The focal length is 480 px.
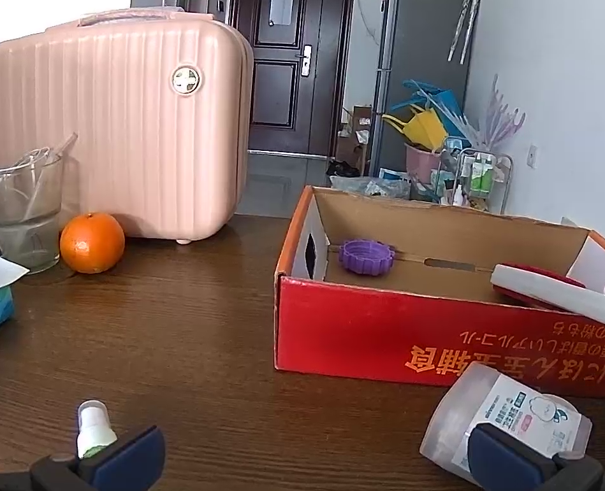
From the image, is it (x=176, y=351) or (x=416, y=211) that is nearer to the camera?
(x=176, y=351)

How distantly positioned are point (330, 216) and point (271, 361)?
21.7 centimetres

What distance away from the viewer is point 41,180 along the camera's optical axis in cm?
42.4

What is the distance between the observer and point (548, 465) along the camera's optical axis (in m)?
0.090

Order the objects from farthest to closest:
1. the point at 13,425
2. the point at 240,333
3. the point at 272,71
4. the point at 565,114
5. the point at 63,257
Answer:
the point at 272,71, the point at 565,114, the point at 63,257, the point at 240,333, the point at 13,425

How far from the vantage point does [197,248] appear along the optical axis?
0.500m

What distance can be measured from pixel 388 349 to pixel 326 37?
4.577m

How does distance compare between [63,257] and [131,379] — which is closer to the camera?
[131,379]

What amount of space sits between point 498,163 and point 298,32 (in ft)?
10.179

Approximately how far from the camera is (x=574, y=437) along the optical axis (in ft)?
0.671

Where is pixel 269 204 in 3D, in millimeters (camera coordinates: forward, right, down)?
(3274, -223, -282)

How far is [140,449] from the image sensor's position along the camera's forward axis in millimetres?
113

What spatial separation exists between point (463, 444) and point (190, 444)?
148mm

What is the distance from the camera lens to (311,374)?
12.34 inches

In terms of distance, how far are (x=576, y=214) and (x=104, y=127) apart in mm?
1426

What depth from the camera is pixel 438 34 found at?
272.5 centimetres

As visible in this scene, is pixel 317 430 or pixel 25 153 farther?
pixel 25 153

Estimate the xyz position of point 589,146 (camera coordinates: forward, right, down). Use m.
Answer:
(1.313, 0.908, -0.349)

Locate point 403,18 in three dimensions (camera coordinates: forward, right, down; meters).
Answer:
(2.718, 0.610, -1.444)

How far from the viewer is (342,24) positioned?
428.6 centimetres

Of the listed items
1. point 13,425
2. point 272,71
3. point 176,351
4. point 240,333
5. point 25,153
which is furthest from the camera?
point 272,71

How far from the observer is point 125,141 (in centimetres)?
45.1

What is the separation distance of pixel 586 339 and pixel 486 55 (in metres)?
2.598
